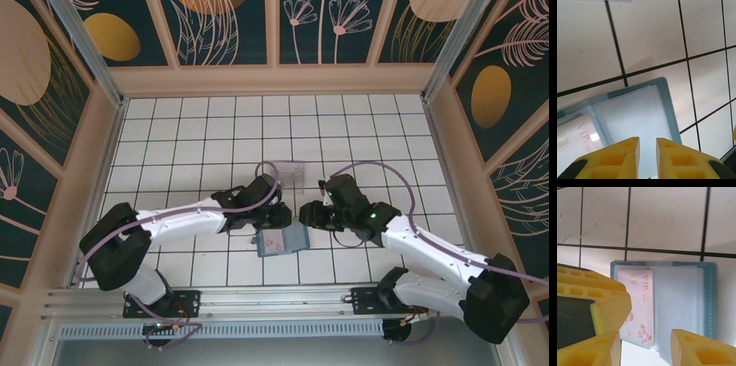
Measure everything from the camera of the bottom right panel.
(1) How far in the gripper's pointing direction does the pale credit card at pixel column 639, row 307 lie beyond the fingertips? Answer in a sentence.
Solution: The approach-axis offset between the TCP and the pale credit card at pixel column 639, row 307 is 11.2 centimetres.
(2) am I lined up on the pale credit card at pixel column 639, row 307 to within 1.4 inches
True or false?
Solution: False.
